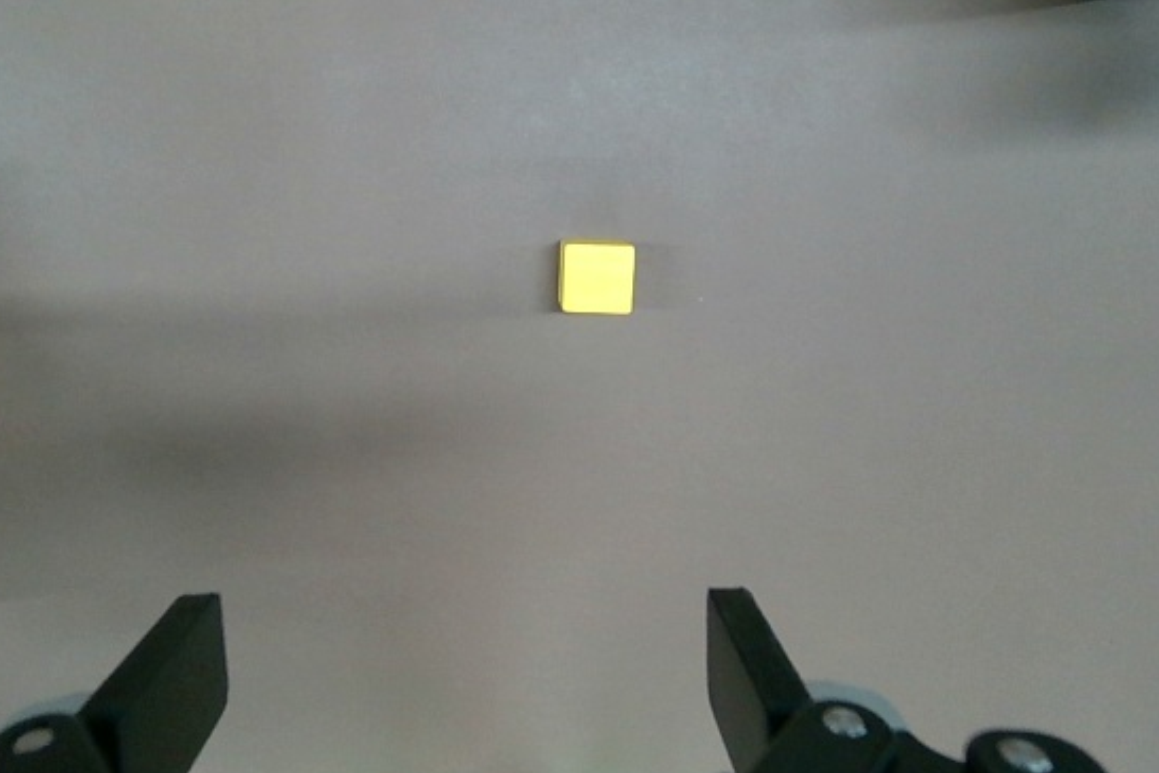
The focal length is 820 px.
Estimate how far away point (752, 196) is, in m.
0.632
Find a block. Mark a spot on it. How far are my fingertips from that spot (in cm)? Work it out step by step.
Where the fingertips would meet: pixel (467, 606), depth ≈ 16.4 cm
Block: pixel (597, 277), depth ≈ 59.0 cm
Ahead = object depth − fingertip depth = 59.0 − 16.4 = 42.6 cm
Right of the fingertips ≈ 6.5 cm
Down from the fingertips ≈ -8.1 cm
Straight-line distance = √(ahead² + right² + down²) = √(42.6² + 6.5² + (-8.1)²) = 43.8 cm
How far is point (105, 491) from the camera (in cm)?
66.4
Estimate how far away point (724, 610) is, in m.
0.177
